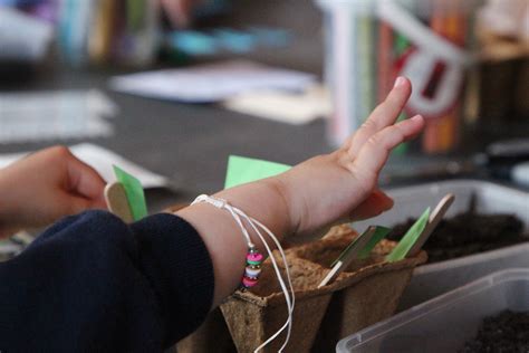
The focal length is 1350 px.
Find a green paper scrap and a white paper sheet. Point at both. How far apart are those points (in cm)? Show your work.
Green paper scrap: pixel (250, 170), depth ~ 90.5 cm
White paper sheet: pixel (210, 80), depth ~ 177.0 cm
Offset in the image plane ~ 13.6 cm
Depth offset = 177.0 - 90.5 = 86.5 cm
Distance = sqrt(offset in the image plane**2 + depth offset**2) = sqrt(13.6**2 + 86.5**2) = 87.6 cm
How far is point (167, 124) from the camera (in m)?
1.534
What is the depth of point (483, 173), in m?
1.303
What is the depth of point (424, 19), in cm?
129.6
